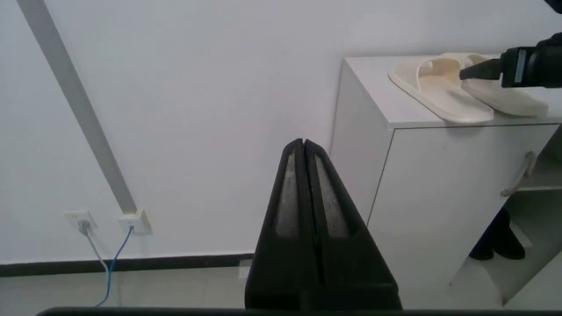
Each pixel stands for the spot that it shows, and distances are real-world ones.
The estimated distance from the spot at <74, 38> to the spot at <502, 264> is 1111 millimetres.
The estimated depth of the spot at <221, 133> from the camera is 661 millimetres.
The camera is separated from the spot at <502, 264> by 747 millimetres.
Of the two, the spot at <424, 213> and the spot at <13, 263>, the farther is the spot at <13, 263>.
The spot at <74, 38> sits 524 millimetres from the camera.
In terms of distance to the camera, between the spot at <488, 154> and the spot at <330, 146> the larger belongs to the spot at <330, 146>.
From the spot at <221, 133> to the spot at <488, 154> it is 505 millimetres.
